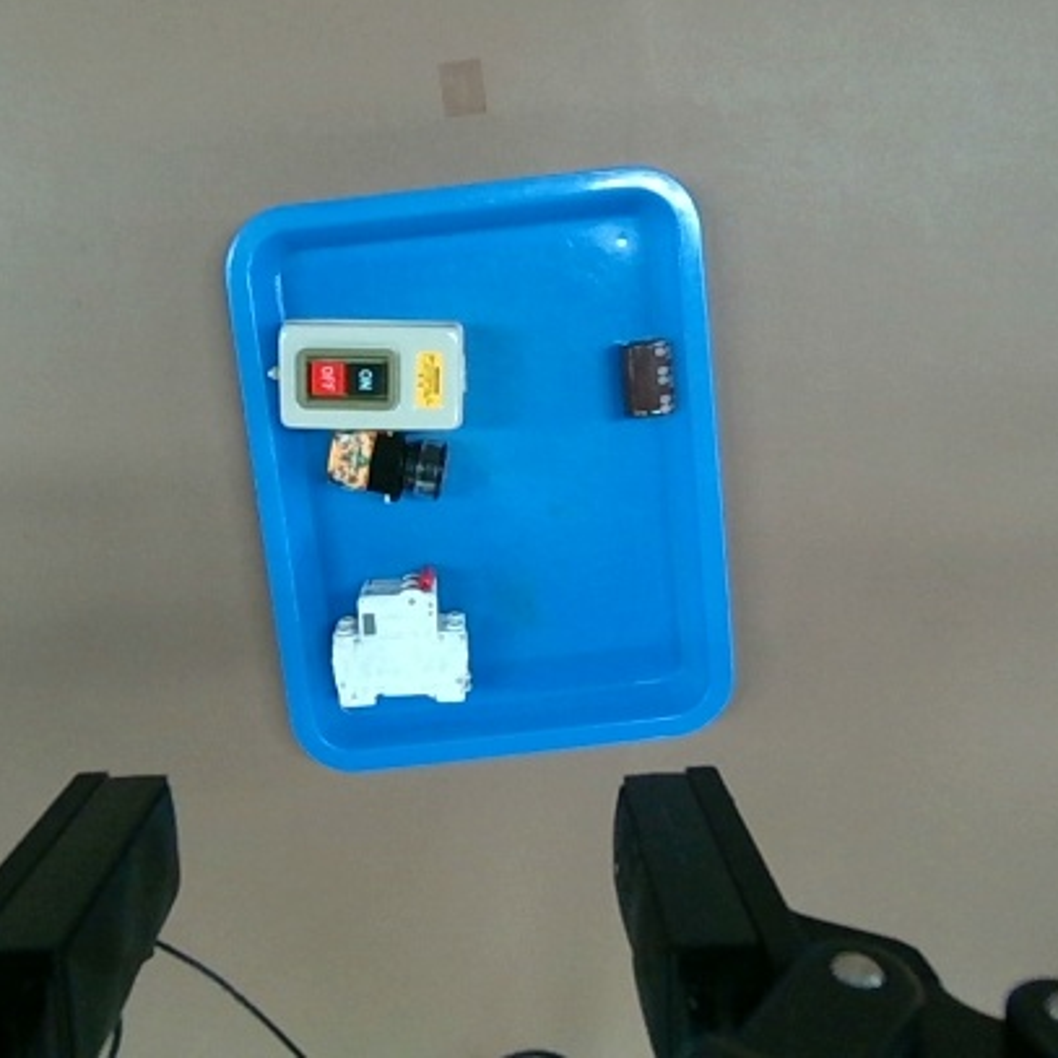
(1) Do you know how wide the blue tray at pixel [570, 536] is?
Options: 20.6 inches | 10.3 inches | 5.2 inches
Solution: 10.3 inches
